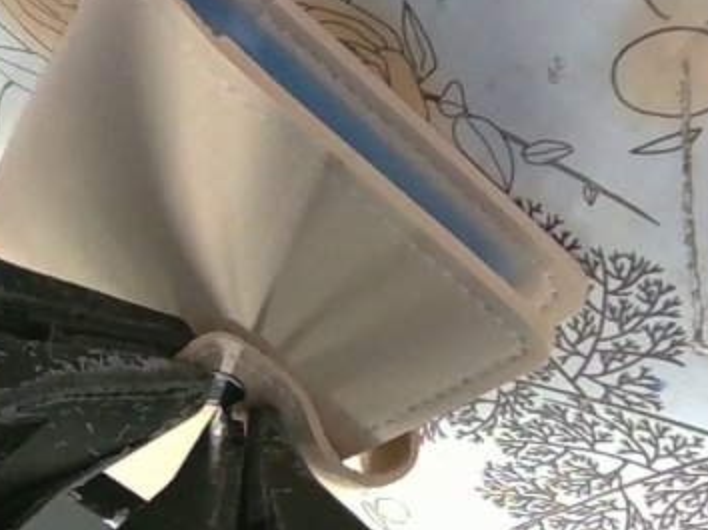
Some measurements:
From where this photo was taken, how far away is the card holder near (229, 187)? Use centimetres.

About 11.9 centimetres.

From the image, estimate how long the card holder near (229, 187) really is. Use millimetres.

About 78 millimetres.

